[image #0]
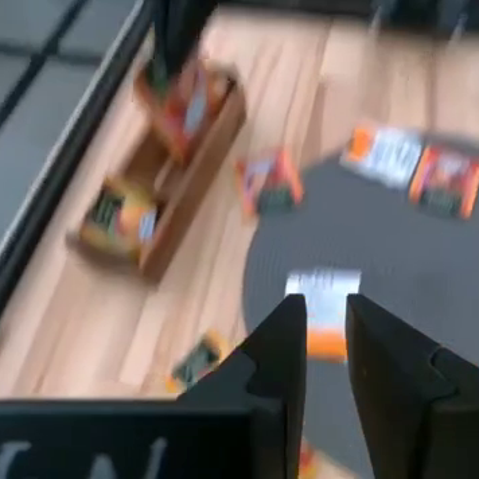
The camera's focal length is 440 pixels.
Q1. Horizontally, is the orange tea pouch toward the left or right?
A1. right

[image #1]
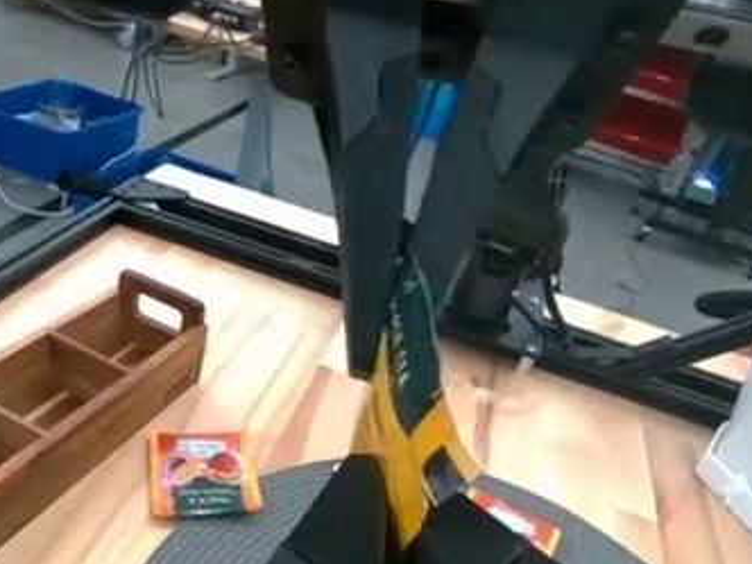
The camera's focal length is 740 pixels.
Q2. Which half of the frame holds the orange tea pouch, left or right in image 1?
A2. left

